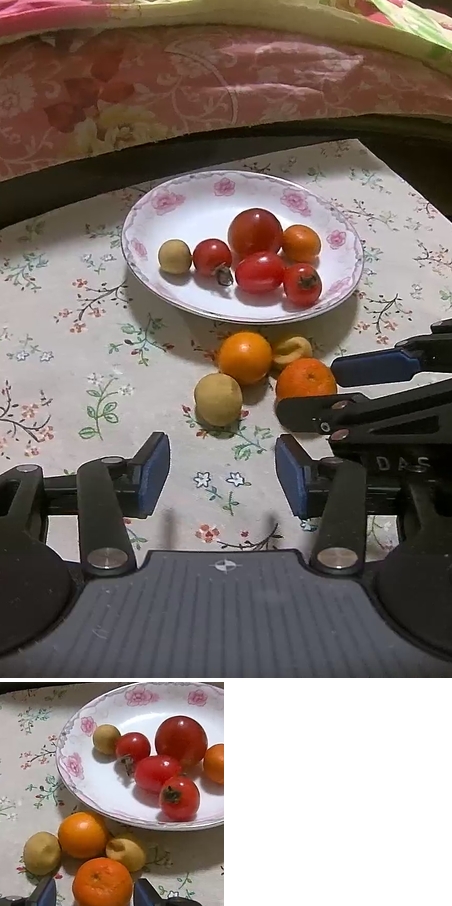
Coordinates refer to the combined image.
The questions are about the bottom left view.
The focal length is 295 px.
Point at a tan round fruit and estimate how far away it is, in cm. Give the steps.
Position in the image: (105, 737)
Opposite edges: (100, 754), (110, 724)
Size in the image = √((110 - 100)² + (754 - 724)²) = 32 px
Actual size ≈ 2.7 cm
Distance from the camera = focal length · actual size / size in the image = 295 · 2.7 / 32 = 24.9 cm
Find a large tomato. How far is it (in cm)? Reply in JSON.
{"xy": [180, 739], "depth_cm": 20.9}
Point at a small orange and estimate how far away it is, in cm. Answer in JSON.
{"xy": [222, 763], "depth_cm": 20.0}
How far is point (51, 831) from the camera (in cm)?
22.7
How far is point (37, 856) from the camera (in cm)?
19.0
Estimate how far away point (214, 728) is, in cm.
25.2
